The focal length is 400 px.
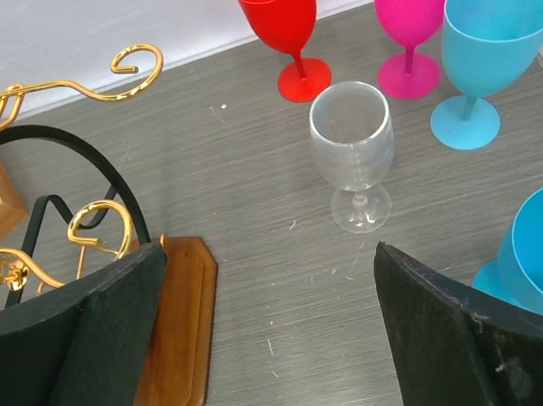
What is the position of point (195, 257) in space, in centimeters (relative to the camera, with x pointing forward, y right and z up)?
(46.0, -8.8, -6.3)

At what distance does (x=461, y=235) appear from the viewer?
0.409 meters

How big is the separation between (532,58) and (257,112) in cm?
31.9

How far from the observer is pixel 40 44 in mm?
580

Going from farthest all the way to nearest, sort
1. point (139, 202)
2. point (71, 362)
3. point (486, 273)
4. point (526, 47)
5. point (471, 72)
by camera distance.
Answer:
point (139, 202) → point (486, 273) → point (471, 72) → point (526, 47) → point (71, 362)

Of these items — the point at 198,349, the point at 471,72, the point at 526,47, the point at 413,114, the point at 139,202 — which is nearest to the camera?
the point at 526,47

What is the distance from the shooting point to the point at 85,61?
0.616m

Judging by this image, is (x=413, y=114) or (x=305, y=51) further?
(x=305, y=51)

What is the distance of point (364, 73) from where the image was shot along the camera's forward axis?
52.2cm

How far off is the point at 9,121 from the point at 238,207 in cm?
26.6

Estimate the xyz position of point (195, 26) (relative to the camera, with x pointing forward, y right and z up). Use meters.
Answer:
(0.593, -0.113, 0.264)

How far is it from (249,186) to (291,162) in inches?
2.40

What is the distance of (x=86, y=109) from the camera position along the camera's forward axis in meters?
0.631

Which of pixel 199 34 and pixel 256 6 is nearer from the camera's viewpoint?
pixel 256 6

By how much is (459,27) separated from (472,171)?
0.153 m

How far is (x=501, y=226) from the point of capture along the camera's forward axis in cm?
40.2

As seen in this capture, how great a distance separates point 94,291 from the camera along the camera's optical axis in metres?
0.096

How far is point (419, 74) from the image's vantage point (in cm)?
49.4

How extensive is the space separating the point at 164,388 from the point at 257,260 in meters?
0.165

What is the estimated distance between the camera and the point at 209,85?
1.913 ft

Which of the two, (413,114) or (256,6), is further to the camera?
(413,114)

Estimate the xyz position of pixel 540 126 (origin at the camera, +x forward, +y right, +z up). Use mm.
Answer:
(434, 298, 84)

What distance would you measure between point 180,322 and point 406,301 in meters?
0.361
